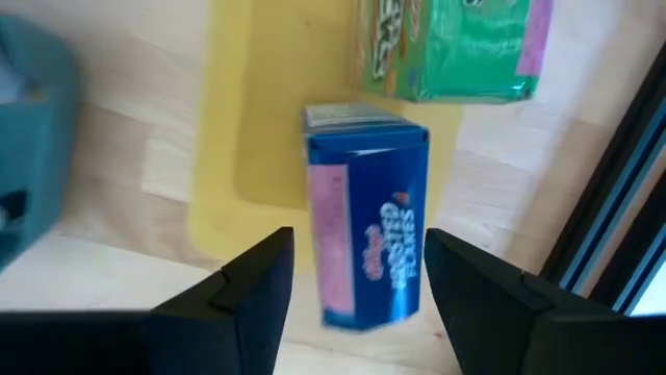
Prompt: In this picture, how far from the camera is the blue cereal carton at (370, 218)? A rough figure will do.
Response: around 107mm

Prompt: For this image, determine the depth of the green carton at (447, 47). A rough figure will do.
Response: around 100mm

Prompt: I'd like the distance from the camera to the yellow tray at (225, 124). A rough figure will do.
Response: around 222mm

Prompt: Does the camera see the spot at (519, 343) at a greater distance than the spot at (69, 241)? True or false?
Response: false

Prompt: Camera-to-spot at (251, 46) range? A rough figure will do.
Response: around 210mm

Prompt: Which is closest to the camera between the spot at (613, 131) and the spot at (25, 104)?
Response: the spot at (25, 104)

